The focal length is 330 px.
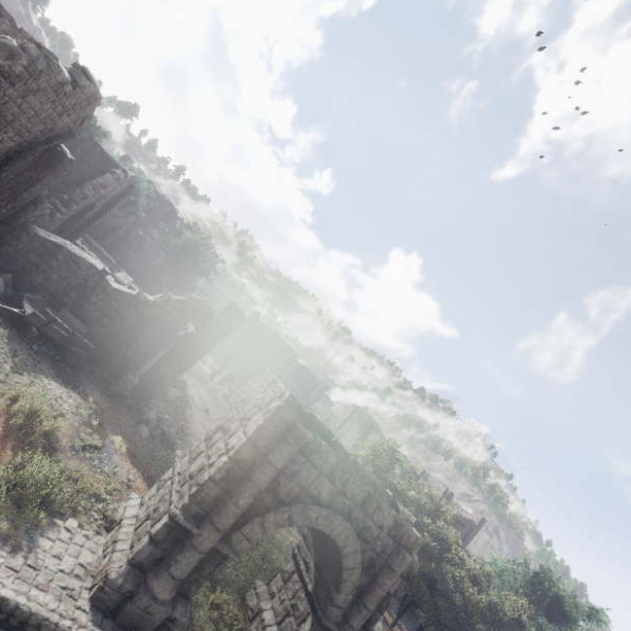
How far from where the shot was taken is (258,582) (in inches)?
461

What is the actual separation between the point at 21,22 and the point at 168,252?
248 ft

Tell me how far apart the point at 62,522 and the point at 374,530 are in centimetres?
831

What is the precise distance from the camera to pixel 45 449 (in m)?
9.15

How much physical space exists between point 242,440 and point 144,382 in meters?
11.1

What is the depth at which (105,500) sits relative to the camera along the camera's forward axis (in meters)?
9.55

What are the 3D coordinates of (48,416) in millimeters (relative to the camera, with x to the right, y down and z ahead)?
(-7669, 2901, 9458)

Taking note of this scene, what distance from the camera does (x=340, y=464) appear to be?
929 centimetres

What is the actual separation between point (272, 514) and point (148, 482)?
6.06 meters

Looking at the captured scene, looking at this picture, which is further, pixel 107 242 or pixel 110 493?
pixel 107 242

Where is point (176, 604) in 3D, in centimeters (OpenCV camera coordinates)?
(-336, 697, 793)

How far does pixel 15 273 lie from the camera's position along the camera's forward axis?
47.1 ft

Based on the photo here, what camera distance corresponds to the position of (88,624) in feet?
21.6

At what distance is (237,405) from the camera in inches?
412

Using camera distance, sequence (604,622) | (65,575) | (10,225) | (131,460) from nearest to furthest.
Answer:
(65,575)
(131,460)
(10,225)
(604,622)

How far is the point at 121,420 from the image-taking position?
13854 mm

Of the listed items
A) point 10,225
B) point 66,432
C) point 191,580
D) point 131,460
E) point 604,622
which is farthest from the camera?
point 604,622

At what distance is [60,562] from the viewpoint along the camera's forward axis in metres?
7.24

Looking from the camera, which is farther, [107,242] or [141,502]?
[107,242]

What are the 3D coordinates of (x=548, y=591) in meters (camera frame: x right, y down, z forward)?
(18.66, 22.18, 26.42)

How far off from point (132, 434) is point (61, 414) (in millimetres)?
3627

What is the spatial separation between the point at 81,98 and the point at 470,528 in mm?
51781

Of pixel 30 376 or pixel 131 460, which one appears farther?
pixel 131 460
